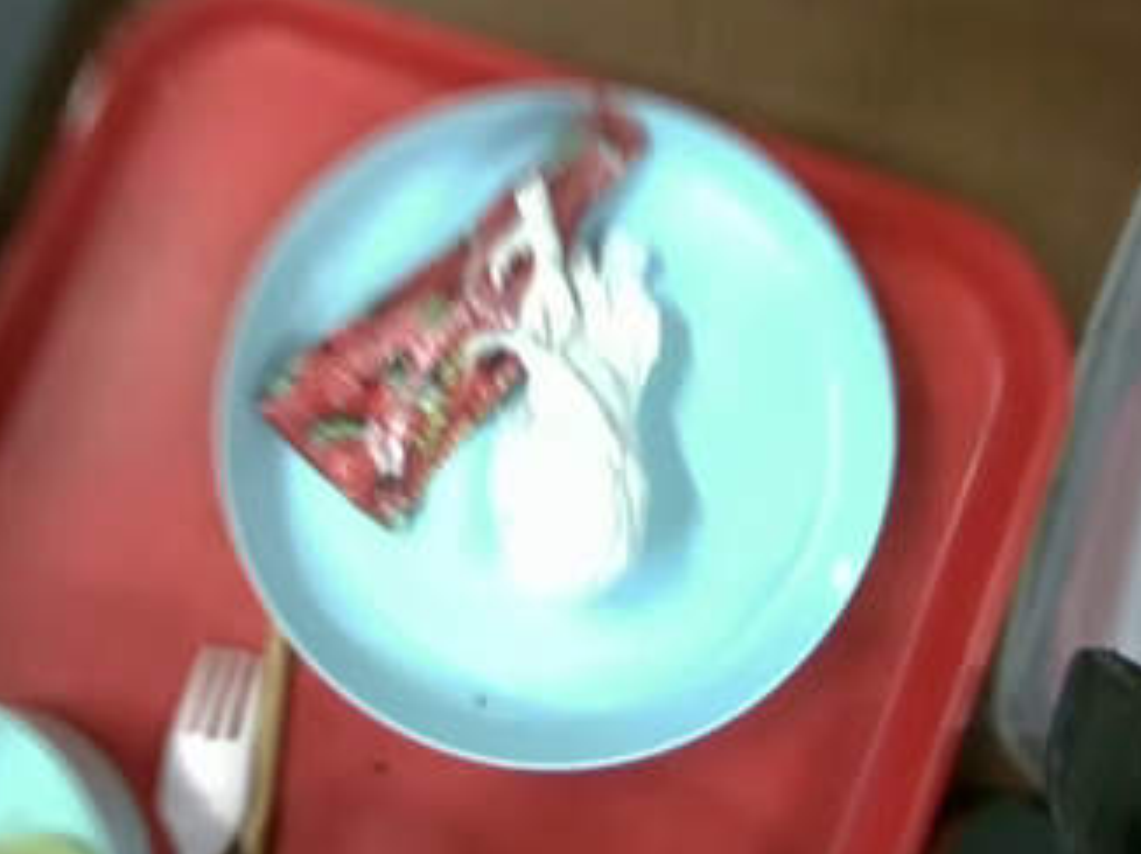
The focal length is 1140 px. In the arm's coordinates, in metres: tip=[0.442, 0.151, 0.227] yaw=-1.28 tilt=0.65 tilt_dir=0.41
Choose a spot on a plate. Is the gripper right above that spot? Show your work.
Plate: pixel (526, 684)
Spot straight below the gripper: (580, 586)
Gap right in the picture ≈ -0.015 m
Gap up in the picture ≈ -0.027 m
Picture right, in the arm's axes = (cos(yaw), sin(yaw)) = (cos(-1.28), sin(-1.28)) = (0.287, -0.958)
Picture up, in the arm's axes = (-sin(yaw), cos(yaw)) = (0.958, 0.287)
Move = gap right × picture right + gap up × picture up = -0.015 × (0.287, -0.958) + (-0.027) × (0.958, 0.287) = (-0.030, 0.007) m
Target = tip + move = (0.442, 0.151) + (-0.030, 0.007) = (0.412, 0.158) m
Distance to move = √((-0.030)² + 0.007²) = 0.031 m
Lined up (within 0.02 m)? 0.031 ≥ 0.02, so no
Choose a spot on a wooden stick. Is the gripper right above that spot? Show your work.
Wooden stick: pixel (253, 848)
Spot straight below the gripper: (580, 586)
Gap right in the picture ≈ -0.092 m
Gap up in the picture ≈ -0.073 m
Picture right, in the arm's axes = (cos(yaw), sin(yaw)) = (cos(-1.28), sin(-1.28)) = (0.287, -0.958)
Picture up, in the arm's axes = (-sin(yaw), cos(yaw)) = (0.958, 0.287)
Move = gap right × picture right + gap up × picture up = -0.092 × (0.287, -0.958) + (-0.073) × (0.958, 0.287) = (-0.096, 0.067) m
Target = tip + move = (0.442, 0.151) + (-0.096, 0.067) = (0.346, 0.218) m
Distance to move = √((-0.096)² + 0.067²) = 0.117 m
Lined up (within 0.02 m)? 0.117 ≥ 0.02, so no
